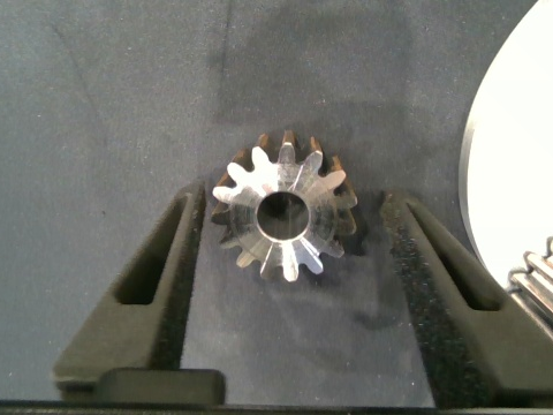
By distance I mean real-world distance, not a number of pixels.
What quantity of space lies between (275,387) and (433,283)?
0.333 feet

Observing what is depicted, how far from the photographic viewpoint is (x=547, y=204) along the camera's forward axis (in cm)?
12.3

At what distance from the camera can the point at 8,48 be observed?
4.65 inches

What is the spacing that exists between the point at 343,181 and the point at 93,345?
0.081 metres

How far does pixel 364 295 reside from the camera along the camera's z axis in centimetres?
14.2

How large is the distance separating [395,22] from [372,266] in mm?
81

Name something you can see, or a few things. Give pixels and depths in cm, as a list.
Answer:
- small silvery toothed gear (286, 217): 12.3 cm

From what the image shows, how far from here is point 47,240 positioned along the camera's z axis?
0.462 ft

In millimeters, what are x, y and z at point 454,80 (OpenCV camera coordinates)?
(54, -39, 116)

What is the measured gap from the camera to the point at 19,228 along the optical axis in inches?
5.51

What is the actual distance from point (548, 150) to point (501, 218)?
2.5 cm

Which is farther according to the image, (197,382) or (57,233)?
(57,233)

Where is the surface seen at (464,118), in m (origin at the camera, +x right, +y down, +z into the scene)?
(0.059, -0.028, 0.119)

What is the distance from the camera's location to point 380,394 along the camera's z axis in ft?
0.519

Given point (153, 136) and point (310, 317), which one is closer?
point (153, 136)

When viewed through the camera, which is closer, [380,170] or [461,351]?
[461,351]

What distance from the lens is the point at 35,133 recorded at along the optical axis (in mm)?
127

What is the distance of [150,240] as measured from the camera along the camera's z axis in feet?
0.301
